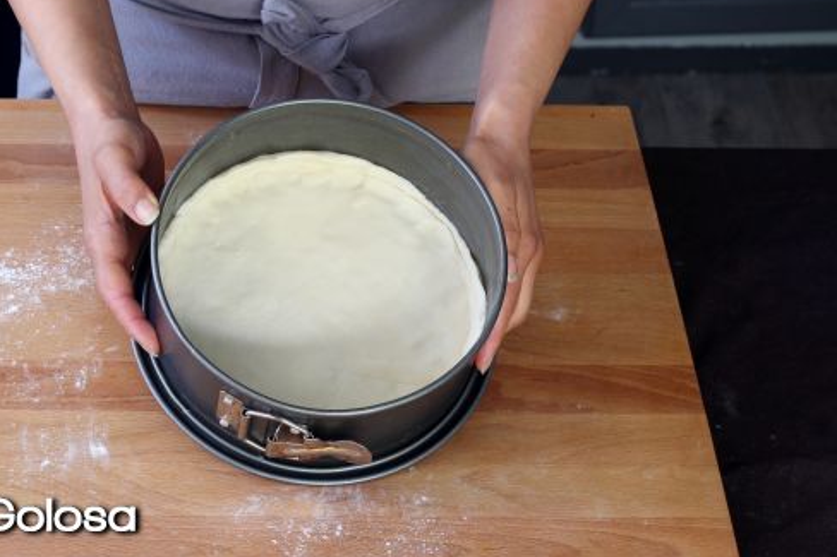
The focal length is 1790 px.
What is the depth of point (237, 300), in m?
1.225
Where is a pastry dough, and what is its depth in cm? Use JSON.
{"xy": [319, 281], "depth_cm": 124.7}
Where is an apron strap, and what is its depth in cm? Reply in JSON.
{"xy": [301, 35], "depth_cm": 139.9}
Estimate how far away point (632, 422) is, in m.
1.290
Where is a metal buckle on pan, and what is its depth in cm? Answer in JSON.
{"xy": [290, 439], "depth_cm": 115.7}
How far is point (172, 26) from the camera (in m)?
1.447
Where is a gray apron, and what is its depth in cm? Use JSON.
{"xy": [289, 31], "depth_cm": 139.3}
